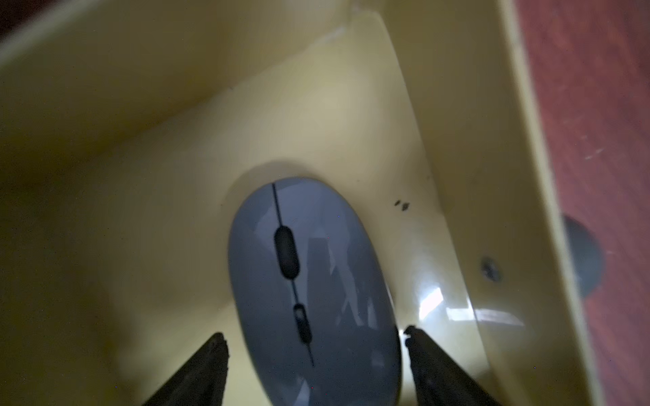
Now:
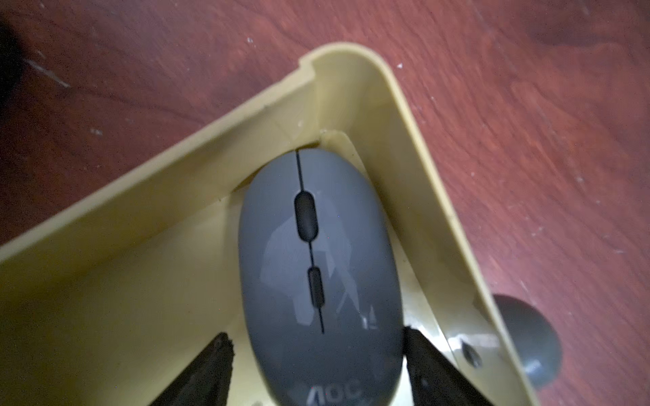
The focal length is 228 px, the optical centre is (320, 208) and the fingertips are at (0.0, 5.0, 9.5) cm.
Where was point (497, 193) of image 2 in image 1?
[553, 102]
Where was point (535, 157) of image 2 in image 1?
[614, 60]
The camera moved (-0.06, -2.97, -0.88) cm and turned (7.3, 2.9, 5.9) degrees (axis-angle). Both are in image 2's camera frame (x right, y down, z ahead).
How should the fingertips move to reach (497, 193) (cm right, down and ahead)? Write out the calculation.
In image 1: (553, 102)
Lens distortion: small
Without the rotation = (553, 102) rotated by (-7.3, -2.9, -5.9) degrees = (510, 119)
Shift in y = 119 - 193 = -74 px
Pixels from centre = 119 - 208 = -89 px
Depth = (focal length · move down - pixels from centre · move ahead) / shift = (228 · (-2.97) - (-89) · (-0.88)) / (-74) = (-677.16 - 78.32) / (-74) = -755.48 / (-74) = 10.2 cm
Right of the camera = (x - centre x) · depth / focal length = (497 - 320) · 10.2 / 228 = 7.9 cm
Down from the camera = (y - centre y) · depth / focal length = (193 - 208) · 10.2 / 228 = -0.7 cm
From the fingertips = (right, down, depth) - fingertips = (7.9, -0.7, 10.2) - (0.0, 5.0, 9.5) = (7.9, -5.7, 0.7) cm
Between the fingers? no
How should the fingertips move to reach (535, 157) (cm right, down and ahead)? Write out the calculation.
In image 1: (614, 60)
Lens distortion: small
Without the rotation = (614, 60) rotated by (-7.3, -2.9, -5.9) degrees = (553, 81)
Shift in y = 81 - 157 = -76 px
Pixels from centre = 81 - 208 = -127 px
Depth = (focal length · move down - pixels from centre · move ahead) / shift = (228 · (-2.97) - (-127) · (-0.88)) / (-76) = (-677.16 - 111.76) / (-76) = -788.92 / (-76) = 10.4 cm
Right of the camera ≈ 9.9 cm
Down from the camera ≈ -2.2 cm
From the fingertips = (right, down, depth) - fingertips = (9.9, -2.2, 10.4) - (0.0, 5.0, 9.5) = (9.9, -7.2, 0.9) cm
Between the fingers? no
